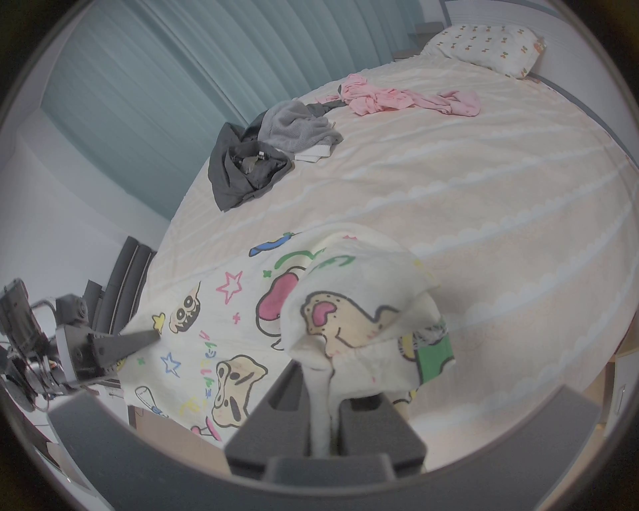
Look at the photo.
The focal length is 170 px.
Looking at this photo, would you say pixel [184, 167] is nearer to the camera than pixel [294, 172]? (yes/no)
no
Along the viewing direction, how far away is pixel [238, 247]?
Roughly 29.7 cm from the viewpoint.
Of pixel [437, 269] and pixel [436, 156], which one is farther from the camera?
Pixel [436, 156] is further.
